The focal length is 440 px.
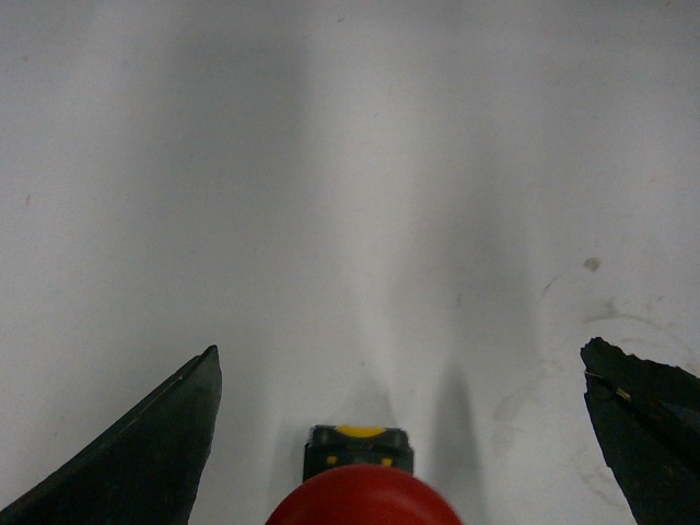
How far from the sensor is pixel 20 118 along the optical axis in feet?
0.555

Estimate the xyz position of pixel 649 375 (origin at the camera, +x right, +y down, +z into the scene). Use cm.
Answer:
(5.5, 2.0, 8.3)

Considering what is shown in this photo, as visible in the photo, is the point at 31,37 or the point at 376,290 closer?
the point at 376,290

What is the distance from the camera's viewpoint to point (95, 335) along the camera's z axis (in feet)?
0.468

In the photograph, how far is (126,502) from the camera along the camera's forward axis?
6.8 centimetres

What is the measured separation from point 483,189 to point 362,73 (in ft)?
0.225

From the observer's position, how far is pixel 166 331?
0.143 m

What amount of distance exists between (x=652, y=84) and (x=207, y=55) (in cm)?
18.2

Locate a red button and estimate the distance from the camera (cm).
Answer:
[361,497], 7.7 cm

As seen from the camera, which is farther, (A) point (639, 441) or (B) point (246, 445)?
(B) point (246, 445)

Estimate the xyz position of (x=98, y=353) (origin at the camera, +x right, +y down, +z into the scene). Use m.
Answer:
(-0.083, 0.026, 0.141)

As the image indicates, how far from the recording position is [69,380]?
0.138 metres

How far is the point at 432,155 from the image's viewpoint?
0.167 m

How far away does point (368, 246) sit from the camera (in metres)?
0.154

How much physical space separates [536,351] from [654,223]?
0.225 feet

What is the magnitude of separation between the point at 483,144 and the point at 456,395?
3.72 inches

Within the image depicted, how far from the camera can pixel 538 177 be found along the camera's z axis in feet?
0.542

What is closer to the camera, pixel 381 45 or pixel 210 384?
pixel 210 384
